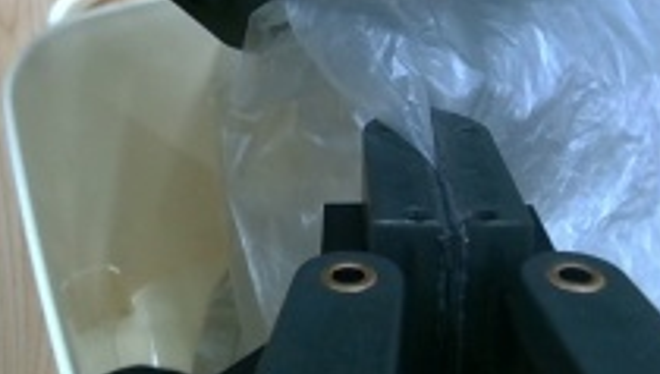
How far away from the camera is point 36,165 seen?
178mm

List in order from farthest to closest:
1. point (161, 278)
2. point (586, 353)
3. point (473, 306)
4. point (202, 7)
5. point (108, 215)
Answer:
point (161, 278), point (108, 215), point (202, 7), point (473, 306), point (586, 353)

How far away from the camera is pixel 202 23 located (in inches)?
5.92

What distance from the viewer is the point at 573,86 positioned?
124mm

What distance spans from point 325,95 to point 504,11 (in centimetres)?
4.5

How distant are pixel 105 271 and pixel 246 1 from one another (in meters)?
0.150

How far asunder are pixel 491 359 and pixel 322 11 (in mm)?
73

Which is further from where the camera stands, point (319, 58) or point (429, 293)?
point (319, 58)

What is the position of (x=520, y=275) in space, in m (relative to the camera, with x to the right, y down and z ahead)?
(0.019, 0.009, 0.070)

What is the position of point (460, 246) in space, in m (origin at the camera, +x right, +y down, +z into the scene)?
(0.015, 0.007, 0.079)

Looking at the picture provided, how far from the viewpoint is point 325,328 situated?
0.064 m

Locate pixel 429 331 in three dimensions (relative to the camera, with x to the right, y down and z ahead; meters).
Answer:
(0.012, 0.017, 0.080)

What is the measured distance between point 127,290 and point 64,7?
16.7 cm

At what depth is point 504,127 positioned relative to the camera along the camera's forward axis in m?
0.116

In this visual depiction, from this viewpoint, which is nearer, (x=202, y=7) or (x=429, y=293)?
(x=429, y=293)

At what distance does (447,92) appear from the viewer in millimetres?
118

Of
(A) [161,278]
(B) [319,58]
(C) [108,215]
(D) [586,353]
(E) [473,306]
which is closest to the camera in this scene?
(D) [586,353]

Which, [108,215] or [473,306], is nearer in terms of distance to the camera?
[473,306]

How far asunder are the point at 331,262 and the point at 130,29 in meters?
0.130

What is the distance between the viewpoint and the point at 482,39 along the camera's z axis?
5.13 inches

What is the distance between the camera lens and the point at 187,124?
22.0 centimetres

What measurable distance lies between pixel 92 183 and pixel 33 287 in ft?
0.287

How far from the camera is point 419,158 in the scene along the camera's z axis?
0.315ft
